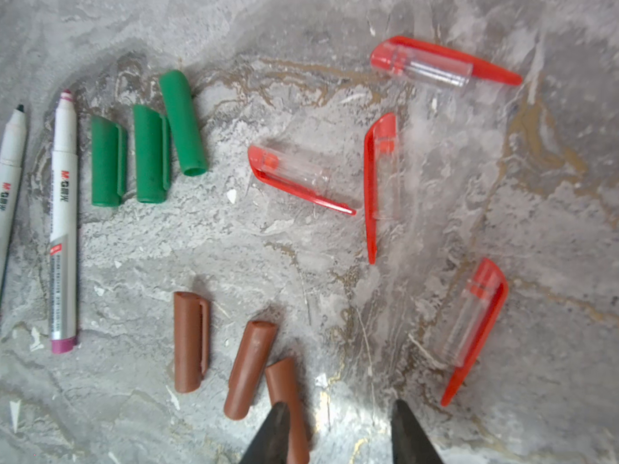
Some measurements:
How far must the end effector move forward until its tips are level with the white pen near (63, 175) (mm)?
roughly 94 millimeters
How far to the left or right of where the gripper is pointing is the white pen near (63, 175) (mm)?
left: 150 millimeters
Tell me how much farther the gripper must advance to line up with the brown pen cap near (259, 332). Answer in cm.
roughly 3.3 centimeters
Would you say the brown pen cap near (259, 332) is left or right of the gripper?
left
